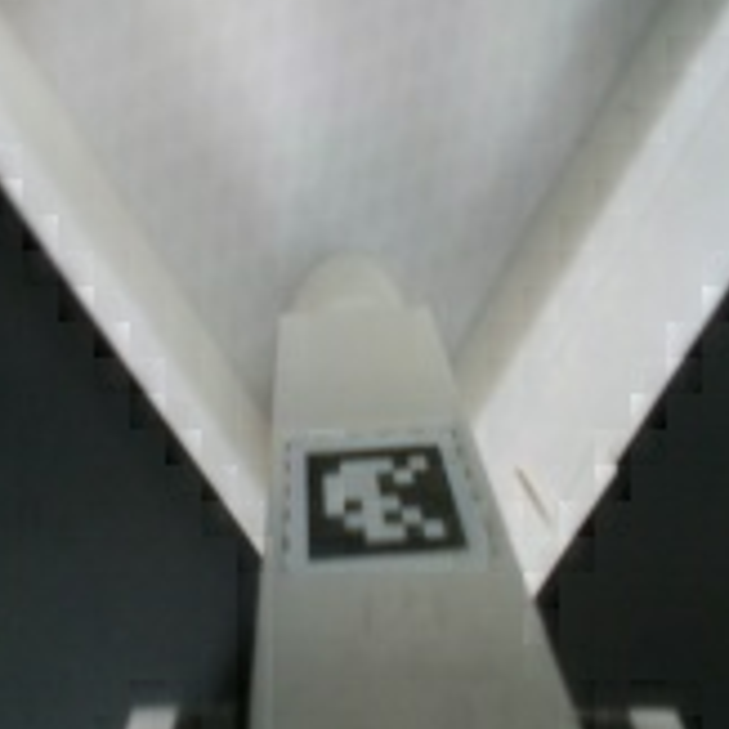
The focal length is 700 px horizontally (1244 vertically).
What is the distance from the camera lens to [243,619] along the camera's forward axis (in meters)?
0.189

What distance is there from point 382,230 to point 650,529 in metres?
0.089

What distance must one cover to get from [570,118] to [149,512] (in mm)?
118

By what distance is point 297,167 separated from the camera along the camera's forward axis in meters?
0.167

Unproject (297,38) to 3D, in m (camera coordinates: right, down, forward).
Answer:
(-0.015, -0.042, 0.162)

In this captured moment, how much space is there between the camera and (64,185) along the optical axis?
0.143m

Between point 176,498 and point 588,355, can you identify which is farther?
point 176,498

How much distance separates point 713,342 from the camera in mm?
186

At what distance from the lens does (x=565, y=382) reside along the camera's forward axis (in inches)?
6.18

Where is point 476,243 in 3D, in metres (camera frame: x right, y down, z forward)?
(0.027, -0.017, 0.174)

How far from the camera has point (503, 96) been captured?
168 mm

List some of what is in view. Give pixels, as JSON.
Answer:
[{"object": "leg", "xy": [391, 565]}]

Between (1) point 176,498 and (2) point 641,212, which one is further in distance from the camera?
(1) point 176,498

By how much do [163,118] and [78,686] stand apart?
0.090 metres

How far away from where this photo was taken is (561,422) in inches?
6.23

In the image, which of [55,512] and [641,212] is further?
[55,512]

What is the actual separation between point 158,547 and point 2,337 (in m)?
0.048

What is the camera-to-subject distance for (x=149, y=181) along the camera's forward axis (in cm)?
16.4
